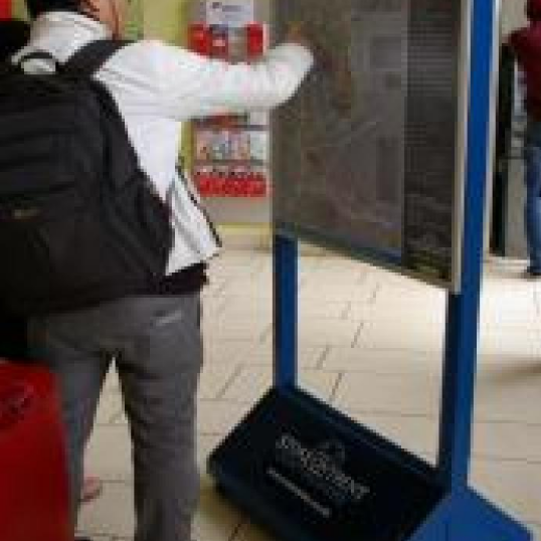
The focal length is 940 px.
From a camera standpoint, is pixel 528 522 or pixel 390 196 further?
pixel 528 522

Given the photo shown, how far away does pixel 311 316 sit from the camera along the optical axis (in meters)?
4.46

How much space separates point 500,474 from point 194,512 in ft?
3.24

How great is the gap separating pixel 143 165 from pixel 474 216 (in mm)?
689

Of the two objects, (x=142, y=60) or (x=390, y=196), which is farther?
(x=390, y=196)

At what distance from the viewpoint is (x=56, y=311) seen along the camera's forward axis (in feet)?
6.09

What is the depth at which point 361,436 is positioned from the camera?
246cm

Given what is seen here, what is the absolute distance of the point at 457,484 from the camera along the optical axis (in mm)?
2204

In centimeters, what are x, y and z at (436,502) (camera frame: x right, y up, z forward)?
(38, -53, 220)

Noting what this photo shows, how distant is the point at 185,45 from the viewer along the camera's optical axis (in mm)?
5643

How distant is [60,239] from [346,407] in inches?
72.9

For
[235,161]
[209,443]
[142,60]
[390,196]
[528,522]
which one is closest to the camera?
[142,60]

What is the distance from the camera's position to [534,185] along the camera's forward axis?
5.04 metres

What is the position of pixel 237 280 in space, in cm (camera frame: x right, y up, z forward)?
(-18, -5, 512)

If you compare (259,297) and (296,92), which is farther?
(259,297)

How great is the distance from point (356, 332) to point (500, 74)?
6.57ft

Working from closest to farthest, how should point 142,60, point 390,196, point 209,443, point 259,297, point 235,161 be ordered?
point 142,60, point 390,196, point 209,443, point 259,297, point 235,161

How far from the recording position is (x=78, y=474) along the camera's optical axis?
2160 millimetres

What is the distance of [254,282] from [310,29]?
114 inches

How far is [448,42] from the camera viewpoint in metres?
1.88

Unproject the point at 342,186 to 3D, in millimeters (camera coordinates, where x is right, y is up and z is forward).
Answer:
(177, 207, 2321)

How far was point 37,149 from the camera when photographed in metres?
1.70

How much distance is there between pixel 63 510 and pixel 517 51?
3.85 meters
